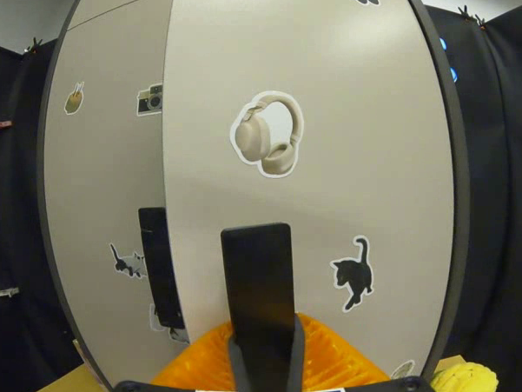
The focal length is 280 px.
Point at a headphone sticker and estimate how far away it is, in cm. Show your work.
Location: (260, 153)
Opposite edges: (231, 126), (299, 140)
Size in pixels = √((299 − 231)² + (140 − 126)²) = 69 px
Real size ≈ 3.5 cm
Depth = focal length × real size ÷ size in pixels = 280 × 3.5 ÷ 69 = 14.2 cm
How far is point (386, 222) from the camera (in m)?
0.146
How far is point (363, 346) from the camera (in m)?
0.148
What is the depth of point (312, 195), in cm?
13.8
